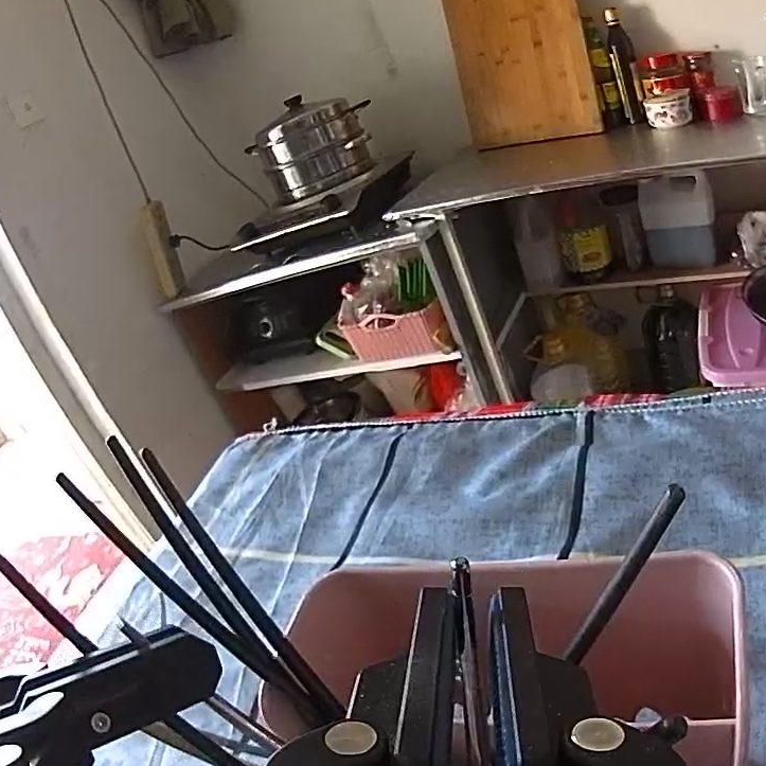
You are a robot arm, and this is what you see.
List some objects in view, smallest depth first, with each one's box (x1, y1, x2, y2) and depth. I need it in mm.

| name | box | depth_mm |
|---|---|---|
| red lidded jar | [695, 85, 743, 123] | 1129 |
| red lidded jar | [681, 52, 716, 93] | 1163 |
| red lidded jar | [638, 52, 690, 99] | 1169 |
| dark glass bottle | [604, 7, 646, 125] | 1180 |
| clear plastic container | [638, 170, 717, 268] | 1289 |
| pink basket | [339, 301, 456, 361] | 1326 |
| clear plastic container | [510, 196, 565, 290] | 1402 |
| dark glass bottle | [642, 285, 700, 393] | 1485 |

